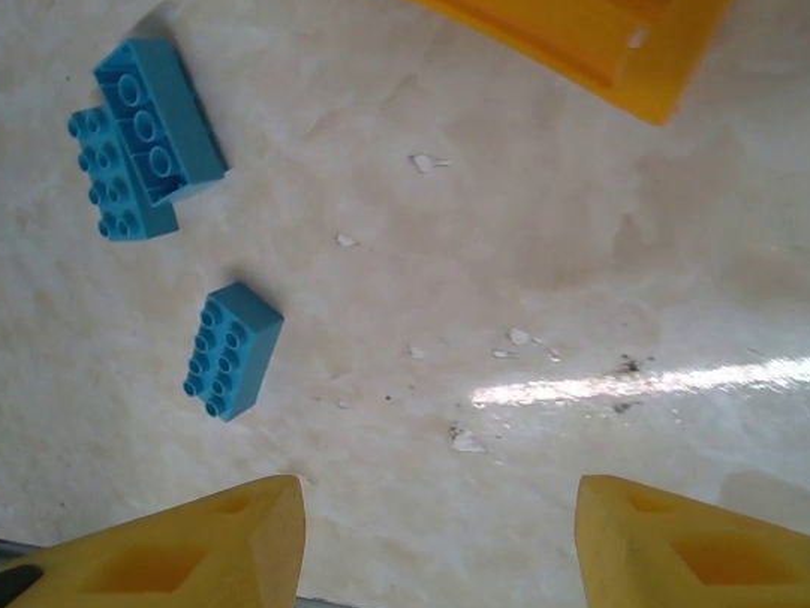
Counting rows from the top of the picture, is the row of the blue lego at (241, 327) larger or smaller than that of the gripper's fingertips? Smaller.
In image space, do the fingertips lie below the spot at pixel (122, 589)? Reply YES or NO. NO.
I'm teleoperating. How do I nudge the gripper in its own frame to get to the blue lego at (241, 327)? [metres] left: 0.088, down: 0.061 and forward: 0.162
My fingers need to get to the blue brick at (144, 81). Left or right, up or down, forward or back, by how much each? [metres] left: 0.119, up: 0.042 and forward: 0.183
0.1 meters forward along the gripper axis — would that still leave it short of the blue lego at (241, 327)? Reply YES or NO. YES.
